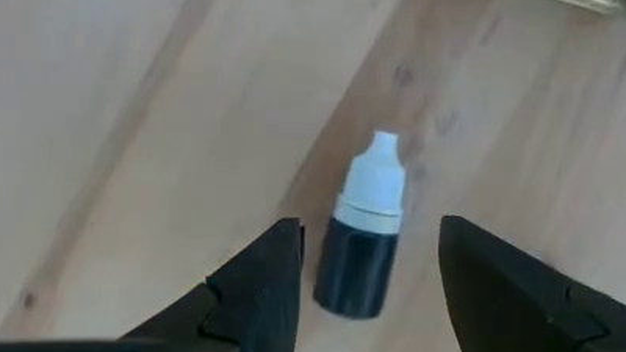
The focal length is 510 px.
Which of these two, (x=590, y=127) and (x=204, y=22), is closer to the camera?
(x=204, y=22)

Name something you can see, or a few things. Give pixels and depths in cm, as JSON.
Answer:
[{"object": "small dark dropper bottle", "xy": [362, 249], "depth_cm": 13.0}]

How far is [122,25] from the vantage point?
0.125m

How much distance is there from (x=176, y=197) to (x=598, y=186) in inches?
5.03

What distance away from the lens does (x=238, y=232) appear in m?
0.141

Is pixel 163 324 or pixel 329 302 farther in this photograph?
pixel 329 302

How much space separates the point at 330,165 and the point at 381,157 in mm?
17

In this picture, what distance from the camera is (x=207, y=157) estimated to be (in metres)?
0.135

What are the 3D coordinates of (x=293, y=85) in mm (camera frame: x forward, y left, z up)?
(135, 5, 24)

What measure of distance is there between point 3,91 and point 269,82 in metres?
0.065

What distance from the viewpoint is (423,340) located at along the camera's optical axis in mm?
158

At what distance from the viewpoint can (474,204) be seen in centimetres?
15.1

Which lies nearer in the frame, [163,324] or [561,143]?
[163,324]

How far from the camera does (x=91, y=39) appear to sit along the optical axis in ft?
0.408

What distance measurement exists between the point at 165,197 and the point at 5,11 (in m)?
0.059

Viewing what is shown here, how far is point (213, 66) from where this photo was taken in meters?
0.130

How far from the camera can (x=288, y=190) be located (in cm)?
14.1

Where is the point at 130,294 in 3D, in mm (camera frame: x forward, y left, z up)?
(140, 49, -32)
